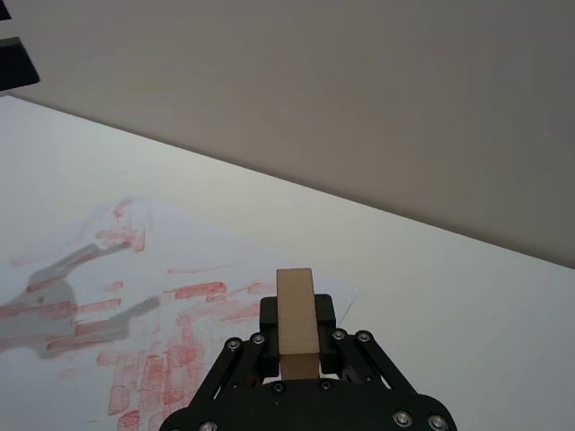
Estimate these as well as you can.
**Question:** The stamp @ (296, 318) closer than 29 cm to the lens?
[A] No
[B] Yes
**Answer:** [B]

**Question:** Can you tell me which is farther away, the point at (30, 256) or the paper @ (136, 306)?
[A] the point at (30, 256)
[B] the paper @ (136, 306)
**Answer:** [A]

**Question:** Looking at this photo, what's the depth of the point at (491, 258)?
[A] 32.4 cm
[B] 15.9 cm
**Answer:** [A]

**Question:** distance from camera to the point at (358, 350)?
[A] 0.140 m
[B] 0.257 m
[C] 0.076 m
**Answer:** [A]

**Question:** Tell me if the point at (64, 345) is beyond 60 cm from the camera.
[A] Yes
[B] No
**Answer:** [B]

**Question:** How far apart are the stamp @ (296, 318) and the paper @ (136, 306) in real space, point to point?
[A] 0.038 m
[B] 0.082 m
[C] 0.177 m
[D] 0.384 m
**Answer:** [C]

